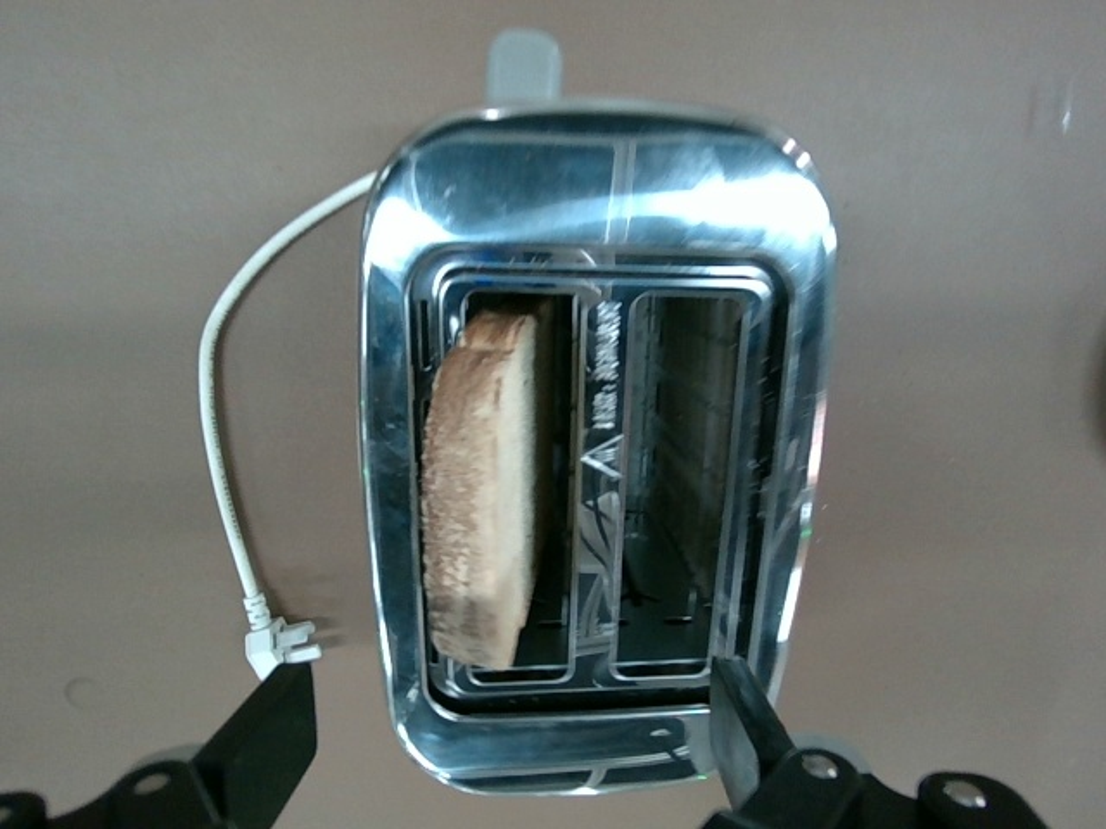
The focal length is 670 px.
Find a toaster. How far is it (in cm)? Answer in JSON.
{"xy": [669, 228], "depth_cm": 19.8}
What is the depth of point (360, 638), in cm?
42.9
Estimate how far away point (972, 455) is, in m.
0.434
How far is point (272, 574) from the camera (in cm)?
41.2
